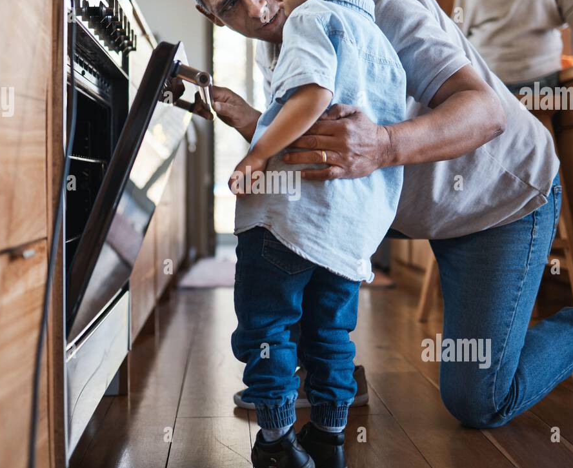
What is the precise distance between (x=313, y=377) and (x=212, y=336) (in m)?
1.16

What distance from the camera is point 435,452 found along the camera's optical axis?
1186mm

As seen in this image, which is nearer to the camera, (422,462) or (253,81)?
(422,462)

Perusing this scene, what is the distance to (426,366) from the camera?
1773mm

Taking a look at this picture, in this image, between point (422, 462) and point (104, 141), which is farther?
point (104, 141)

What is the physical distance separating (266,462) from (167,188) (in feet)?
5.16

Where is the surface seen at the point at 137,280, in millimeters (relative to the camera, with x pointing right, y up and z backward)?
(-368, -115, -1695)

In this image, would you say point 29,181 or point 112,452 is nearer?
point 29,181

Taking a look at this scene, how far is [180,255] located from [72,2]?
2.70 metres

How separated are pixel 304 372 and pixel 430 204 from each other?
63 centimetres

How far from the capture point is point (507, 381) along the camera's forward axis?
1.27 meters

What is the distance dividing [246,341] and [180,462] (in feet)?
0.93

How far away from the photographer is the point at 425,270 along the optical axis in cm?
319

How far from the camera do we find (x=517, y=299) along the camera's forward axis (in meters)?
1.26

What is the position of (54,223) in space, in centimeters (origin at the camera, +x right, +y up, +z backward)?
(-29, 1, -86)

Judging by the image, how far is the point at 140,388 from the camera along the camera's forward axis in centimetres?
158

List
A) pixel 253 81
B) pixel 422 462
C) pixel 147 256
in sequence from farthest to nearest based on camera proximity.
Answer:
pixel 253 81 → pixel 147 256 → pixel 422 462

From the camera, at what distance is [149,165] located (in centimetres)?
106

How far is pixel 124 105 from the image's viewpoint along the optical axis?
1.46m

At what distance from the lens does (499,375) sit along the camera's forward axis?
125 cm

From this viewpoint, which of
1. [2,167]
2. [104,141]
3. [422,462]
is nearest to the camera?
[2,167]

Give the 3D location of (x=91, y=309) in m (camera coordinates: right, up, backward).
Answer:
(-0.29, -0.11, -1.01)

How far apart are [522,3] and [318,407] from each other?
6.23ft
